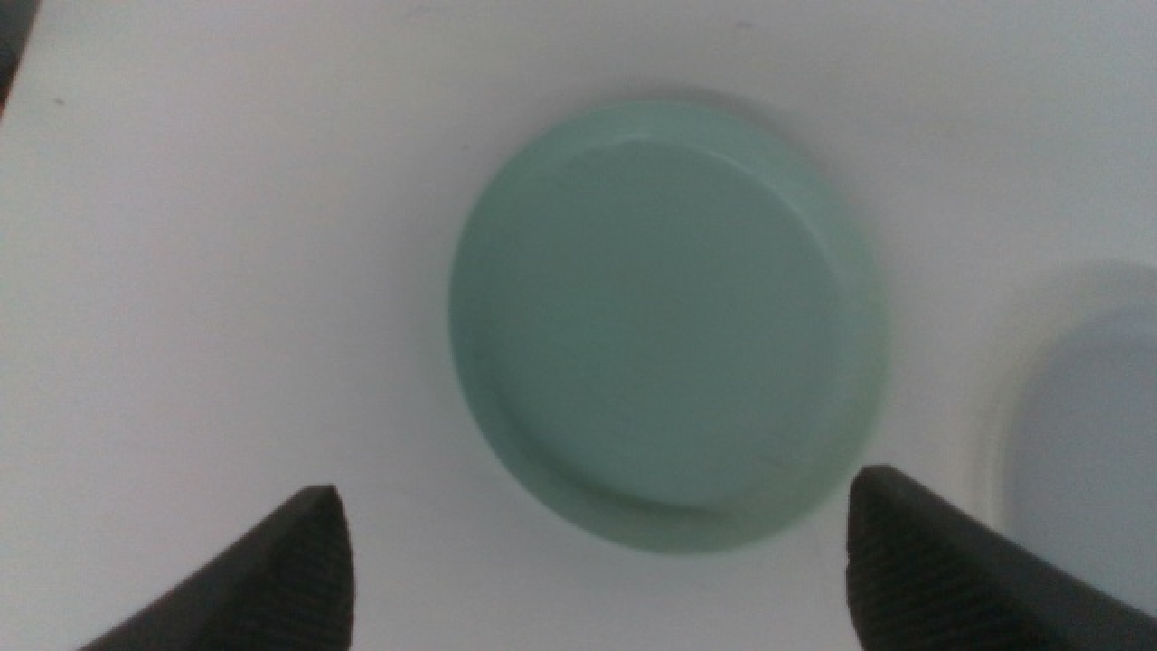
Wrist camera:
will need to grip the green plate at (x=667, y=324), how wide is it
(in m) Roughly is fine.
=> 0.19 metres
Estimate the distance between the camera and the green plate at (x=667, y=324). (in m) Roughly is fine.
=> 0.36 metres
